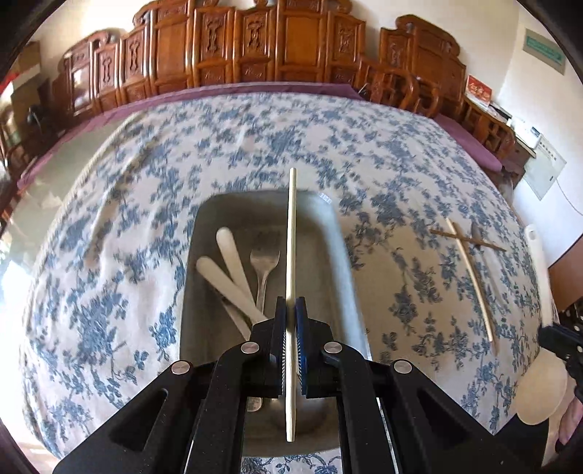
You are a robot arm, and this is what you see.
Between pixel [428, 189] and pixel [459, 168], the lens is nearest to pixel [428, 189].
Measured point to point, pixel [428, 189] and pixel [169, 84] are 134.1 centimeters apart.
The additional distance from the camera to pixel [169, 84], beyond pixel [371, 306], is 66.2 centimeters.
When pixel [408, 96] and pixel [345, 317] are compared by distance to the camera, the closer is pixel [345, 317].
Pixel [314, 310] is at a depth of 19.9 centimeters.
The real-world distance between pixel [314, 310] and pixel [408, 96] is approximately 83.3 centimeters.
